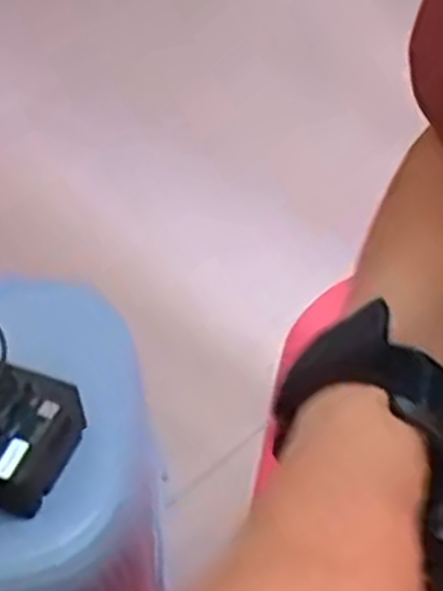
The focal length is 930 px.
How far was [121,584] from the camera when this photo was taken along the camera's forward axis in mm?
607

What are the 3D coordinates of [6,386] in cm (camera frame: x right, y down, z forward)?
(-13.2, 5.6, 57.3)

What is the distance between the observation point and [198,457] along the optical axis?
0.97m

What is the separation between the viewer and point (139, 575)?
2.002 feet

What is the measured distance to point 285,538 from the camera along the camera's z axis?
23.7cm

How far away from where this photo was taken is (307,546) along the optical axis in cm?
23.1

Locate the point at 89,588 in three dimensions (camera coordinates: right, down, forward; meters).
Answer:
(-0.083, 0.186, 0.583)

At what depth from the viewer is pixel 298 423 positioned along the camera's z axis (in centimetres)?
27.6

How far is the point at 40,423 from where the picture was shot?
0.56m

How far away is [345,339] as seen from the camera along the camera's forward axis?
289 mm

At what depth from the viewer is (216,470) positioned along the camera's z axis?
93.9 centimetres

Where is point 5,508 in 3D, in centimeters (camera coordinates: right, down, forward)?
(-13.3, 13.2, 56.9)
